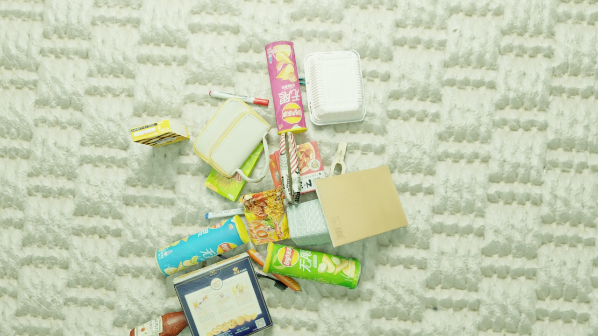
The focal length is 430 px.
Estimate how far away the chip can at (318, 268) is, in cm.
98.5
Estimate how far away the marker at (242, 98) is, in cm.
103.6
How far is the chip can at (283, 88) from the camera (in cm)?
100.3
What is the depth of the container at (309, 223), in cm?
97.4
